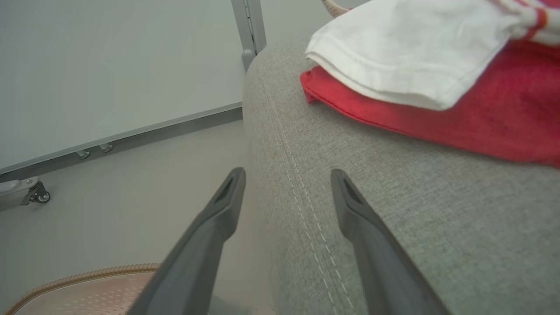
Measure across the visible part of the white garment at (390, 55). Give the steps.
Actual span ≈ 10.7 cm
Opposite edges: (305, 55), (496, 55)
Span in pixels = 496 - 305 = 191 px
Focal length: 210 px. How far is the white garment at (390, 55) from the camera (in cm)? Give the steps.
Depth = focal length * actual span / span in pixels = 210 * 10.7 / 191 = 11.8 cm
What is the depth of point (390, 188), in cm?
11.2
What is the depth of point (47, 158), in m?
0.70
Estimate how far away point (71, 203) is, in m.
0.63
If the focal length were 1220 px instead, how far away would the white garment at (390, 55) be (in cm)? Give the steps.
Depth = focal length * actual span / span in pixels = 1220 * 10.7 / 191 = 68.3 cm
